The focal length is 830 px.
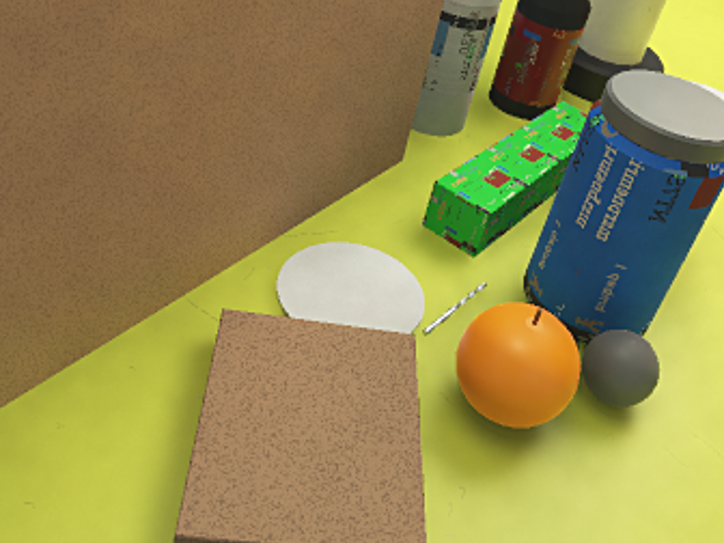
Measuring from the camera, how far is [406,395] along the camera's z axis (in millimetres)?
428

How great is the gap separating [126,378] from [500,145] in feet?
1.024

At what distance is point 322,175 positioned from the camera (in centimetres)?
53.8

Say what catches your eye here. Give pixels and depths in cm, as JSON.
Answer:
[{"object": "box", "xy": [307, 453], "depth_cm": 39.2}, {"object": "coaster", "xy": [350, 287], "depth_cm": 50.6}, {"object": "jar", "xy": [632, 203], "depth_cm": 43.9}]

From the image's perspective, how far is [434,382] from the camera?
46.7 cm

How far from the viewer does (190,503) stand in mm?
363

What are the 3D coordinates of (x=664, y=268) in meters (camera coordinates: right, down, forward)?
(0.172, -0.002, 0.468)

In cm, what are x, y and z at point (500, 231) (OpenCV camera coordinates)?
(9.7, -2.8, 57.2)

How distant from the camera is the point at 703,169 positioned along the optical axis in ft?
1.393

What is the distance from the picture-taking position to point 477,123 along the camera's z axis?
693mm

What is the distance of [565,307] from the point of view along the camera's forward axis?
1.631 feet

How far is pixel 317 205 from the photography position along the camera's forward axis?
0.556 meters
